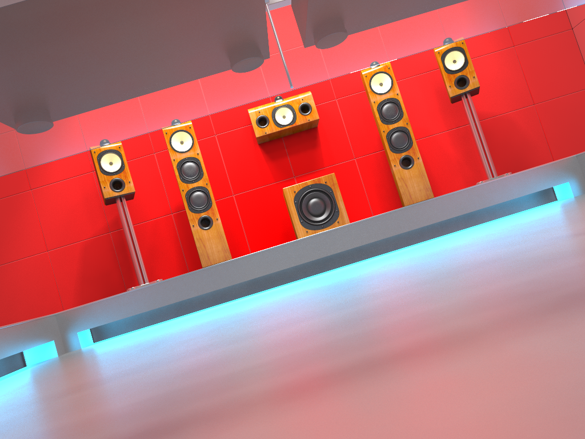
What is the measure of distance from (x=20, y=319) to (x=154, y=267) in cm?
109

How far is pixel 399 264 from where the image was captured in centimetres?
214

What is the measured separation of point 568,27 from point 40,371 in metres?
4.42

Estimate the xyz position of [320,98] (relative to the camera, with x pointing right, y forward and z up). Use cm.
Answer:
(22, 403, 97)

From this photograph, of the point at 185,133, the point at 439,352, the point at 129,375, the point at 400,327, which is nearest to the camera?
the point at 439,352

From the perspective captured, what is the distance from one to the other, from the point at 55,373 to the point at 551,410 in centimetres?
197

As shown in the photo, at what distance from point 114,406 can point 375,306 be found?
0.59 metres

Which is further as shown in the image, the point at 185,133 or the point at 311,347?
the point at 185,133

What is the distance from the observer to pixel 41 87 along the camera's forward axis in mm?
668

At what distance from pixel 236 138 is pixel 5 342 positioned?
2.17m

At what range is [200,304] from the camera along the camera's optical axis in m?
3.32

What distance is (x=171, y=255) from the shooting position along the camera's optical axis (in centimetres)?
393

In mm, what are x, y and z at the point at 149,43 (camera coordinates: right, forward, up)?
(-180, 639, 222)

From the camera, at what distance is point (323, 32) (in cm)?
77

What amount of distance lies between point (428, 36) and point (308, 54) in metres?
0.25

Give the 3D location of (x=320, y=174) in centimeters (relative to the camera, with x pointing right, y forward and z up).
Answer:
(22, 399, 36)

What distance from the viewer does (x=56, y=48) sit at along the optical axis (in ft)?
1.92

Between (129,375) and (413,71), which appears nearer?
(129,375)

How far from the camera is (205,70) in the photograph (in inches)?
30.4

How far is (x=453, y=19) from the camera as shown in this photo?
0.87 meters

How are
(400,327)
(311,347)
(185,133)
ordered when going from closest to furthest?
(400,327)
(311,347)
(185,133)

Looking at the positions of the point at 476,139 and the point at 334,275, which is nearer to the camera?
the point at 334,275

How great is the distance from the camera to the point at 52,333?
3.01m
